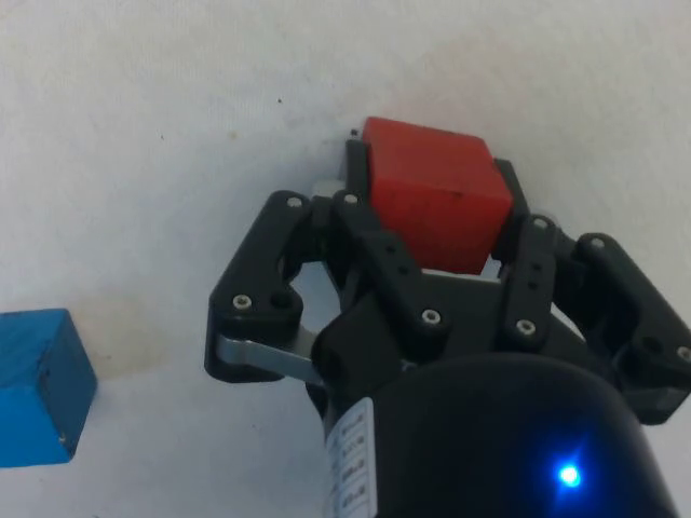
Input: What's the range from the camera to pixel (x=430, y=58)? Roughly is fine.
Output: 246 mm.
Input: Quick one: depth of the blue cube at (x=38, y=383)? Roughly is fine.
Output: 270 mm.
Input: Given 100 mm, is the red cube at (x=434, y=206) nearer the camera than that?
Output: Nope.
Input: how far away is the red cube at (x=434, y=206) from the blue cube at (x=38, y=383)
Roughly is fine.
Output: 179 mm.
